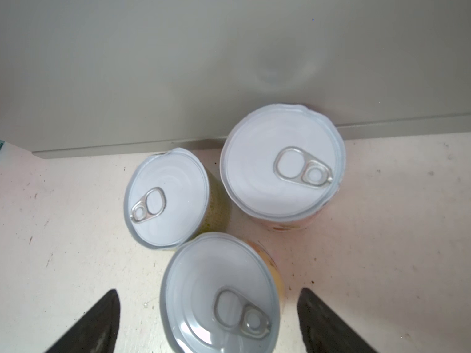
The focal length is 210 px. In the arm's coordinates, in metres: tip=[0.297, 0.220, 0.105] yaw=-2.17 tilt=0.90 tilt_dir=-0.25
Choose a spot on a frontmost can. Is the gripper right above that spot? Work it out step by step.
Frontmost can: pixel (177, 205)
Where the gripper would land: (224, 292)
Offset right in the image: about -0.033 m
Offset up in the image: about 0.052 m
Image right, in the arm's axes = (cos(yaw), sin(yaw)) = (cos(-2.17), sin(-2.17)) = (-0.564, -0.826)
Image up, in the arm's axes = (-sin(yaw), cos(yaw)) = (0.826, -0.564)
Move = offset right * image right + offset up * image up = -0.033 * (-0.564, -0.826) + 0.052 * (0.826, -0.564) = (0.062, -0.002) m
Target = tip + move = (0.297, 0.220) + (0.062, -0.002) = (0.359, 0.218) m
Length of the move = sqrt(0.062^2 + (-0.002)^2) = 0.062 m
Lined up (within 0.02 m)? 0.062 >= 0.02, so no
